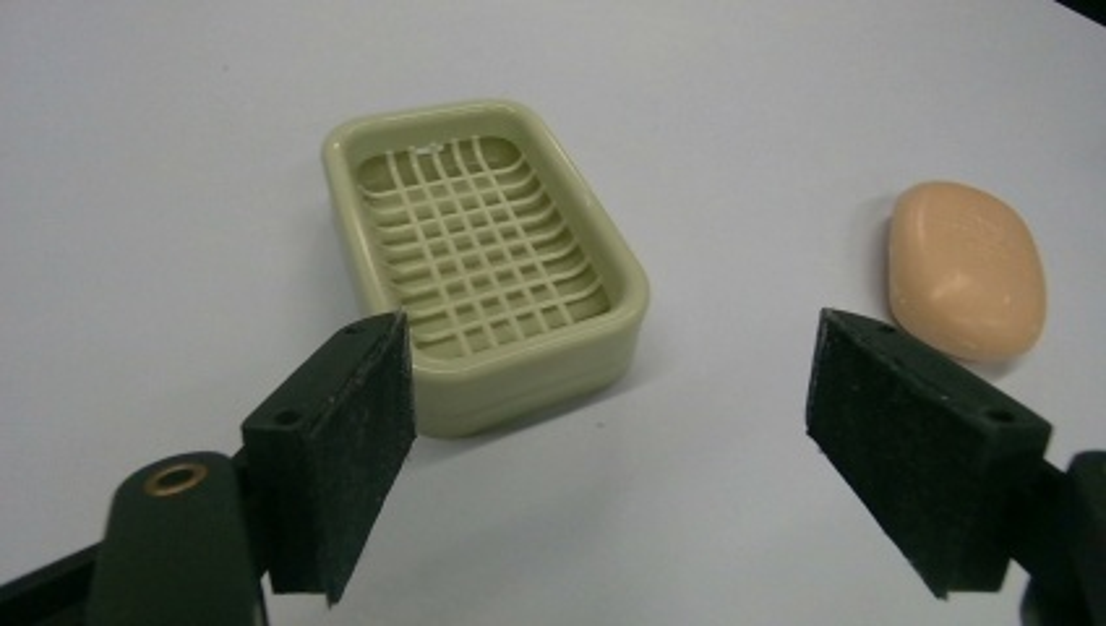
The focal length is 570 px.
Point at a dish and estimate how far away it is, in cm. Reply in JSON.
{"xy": [483, 262], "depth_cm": 19.3}
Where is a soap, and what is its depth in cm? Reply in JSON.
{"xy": [969, 267], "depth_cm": 21.0}
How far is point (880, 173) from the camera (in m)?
0.282
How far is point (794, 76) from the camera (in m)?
0.330
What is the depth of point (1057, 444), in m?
0.196
